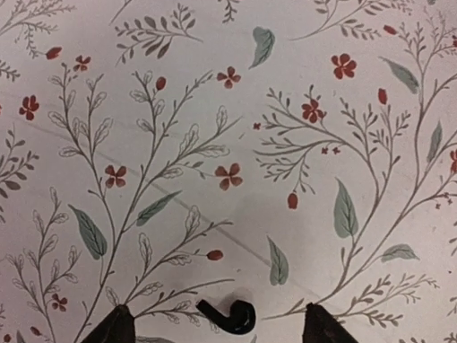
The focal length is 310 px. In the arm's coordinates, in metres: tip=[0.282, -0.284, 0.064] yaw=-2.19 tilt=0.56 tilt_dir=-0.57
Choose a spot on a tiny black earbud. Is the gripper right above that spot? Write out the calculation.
Tiny black earbud: at (240, 322)
Going straight down, the gripper lands at: (224, 277)
Gap right in the picture ≈ 0.009 m
Gap up in the picture ≈ -0.027 m
Picture right, in the arm's axes = (cos(yaw), sin(yaw)) = (cos(-2.19), sin(-2.19)) = (-0.580, -0.814)
Picture up, in the arm's axes = (-sin(yaw), cos(yaw)) = (0.814, -0.580)
Move = gap right · picture right + gap up · picture up = 0.009 · (-0.580, -0.814) + (-0.027) · (0.814, -0.580) = (-0.027, 0.008) m
Goal = tip + move = (0.282, -0.284) + (-0.027, 0.008) = (0.255, -0.276) m
Distance to move = √((-0.027)² + 0.008²) = 0.028 m
Lined up (within 0.02 m)? 0.028 ≥ 0.02, so no
